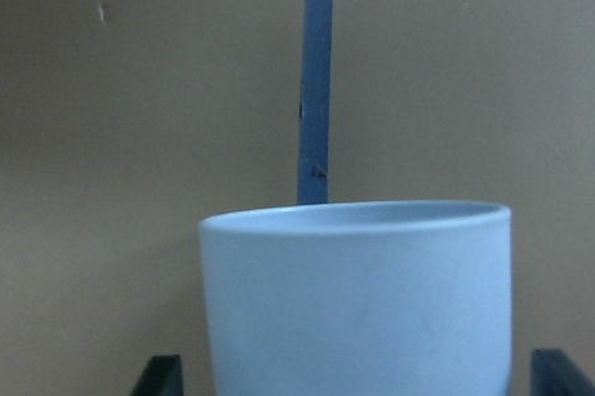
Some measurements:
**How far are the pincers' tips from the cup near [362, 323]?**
1.3 in

